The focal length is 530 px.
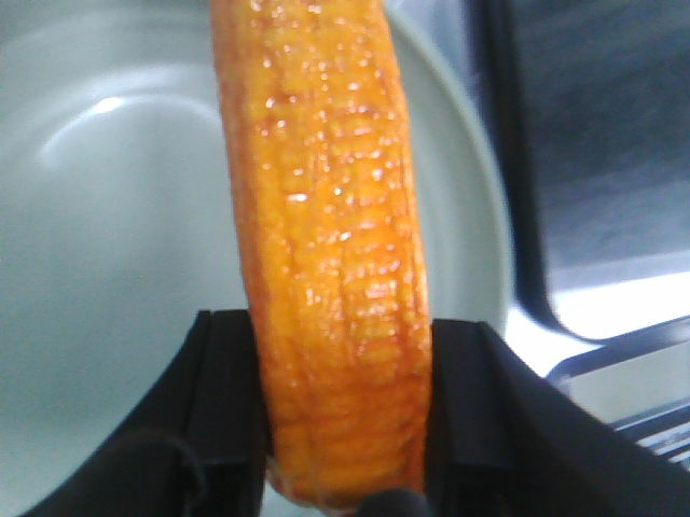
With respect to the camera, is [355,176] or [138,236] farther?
[138,236]

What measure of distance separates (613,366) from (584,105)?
8.8 cm

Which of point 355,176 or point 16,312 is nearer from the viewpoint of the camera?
point 355,176

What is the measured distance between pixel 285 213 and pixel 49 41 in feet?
0.38

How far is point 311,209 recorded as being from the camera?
87mm

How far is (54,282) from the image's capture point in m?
0.16

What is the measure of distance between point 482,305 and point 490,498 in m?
0.09

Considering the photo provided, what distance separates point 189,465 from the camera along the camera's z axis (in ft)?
0.25

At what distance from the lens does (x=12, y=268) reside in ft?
0.51

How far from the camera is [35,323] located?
0.510 ft

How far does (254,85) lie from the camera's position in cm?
8.8

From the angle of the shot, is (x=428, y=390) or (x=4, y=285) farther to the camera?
(x=4, y=285)

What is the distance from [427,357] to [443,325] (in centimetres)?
1.2

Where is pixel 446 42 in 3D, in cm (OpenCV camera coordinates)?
(3.3, -6.3, 17.3)

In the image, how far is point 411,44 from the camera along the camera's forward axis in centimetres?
16.2

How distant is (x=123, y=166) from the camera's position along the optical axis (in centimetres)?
16.4

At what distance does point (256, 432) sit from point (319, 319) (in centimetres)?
2.0

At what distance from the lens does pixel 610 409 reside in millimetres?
180

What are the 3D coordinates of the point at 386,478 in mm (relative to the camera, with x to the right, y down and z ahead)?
(7, 42, 91)

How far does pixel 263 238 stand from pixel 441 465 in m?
0.05

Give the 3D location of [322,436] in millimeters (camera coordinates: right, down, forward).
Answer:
(-4, 34, 88)
